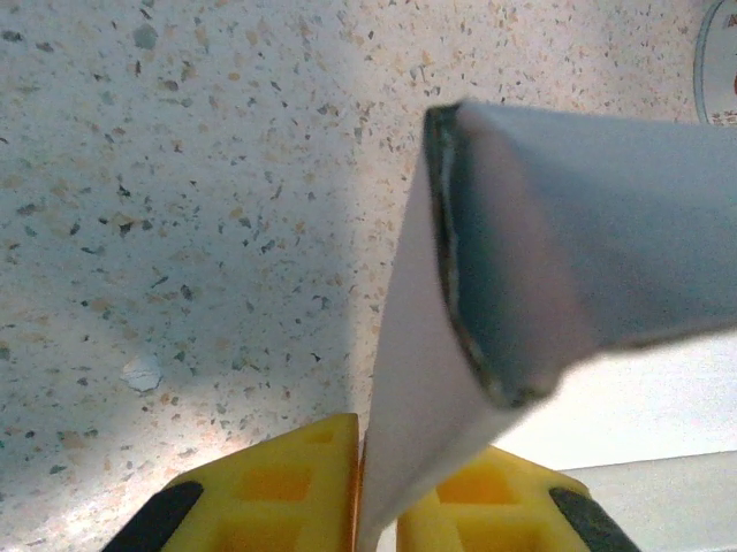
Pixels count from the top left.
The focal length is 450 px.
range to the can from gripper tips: 26.6 centimetres
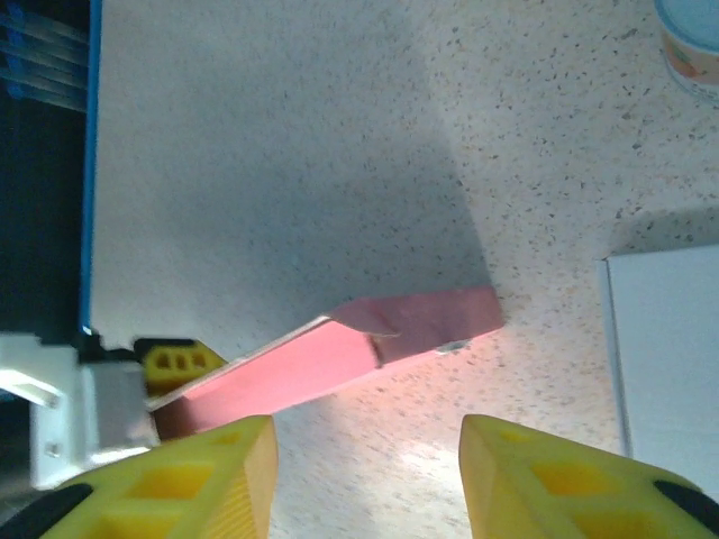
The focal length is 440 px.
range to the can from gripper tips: 20.0 centimetres
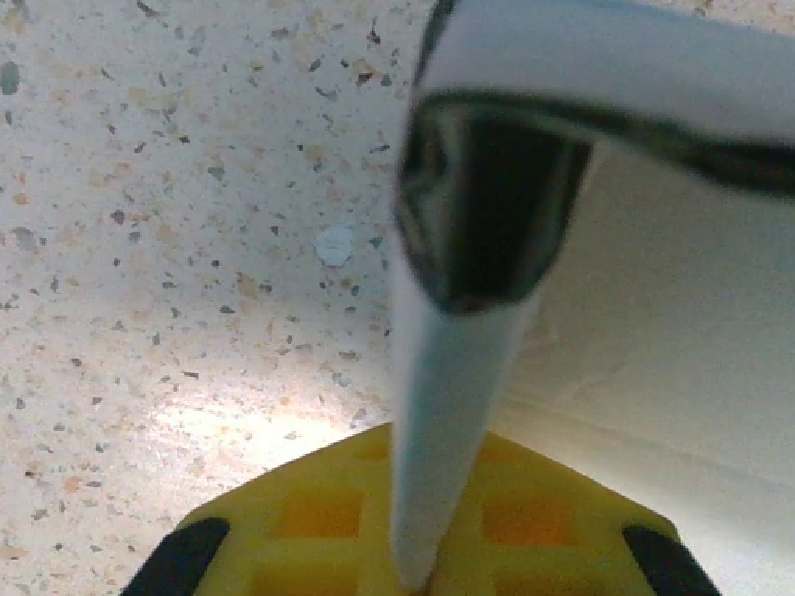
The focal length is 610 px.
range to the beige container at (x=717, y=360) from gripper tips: 6.4 centimetres
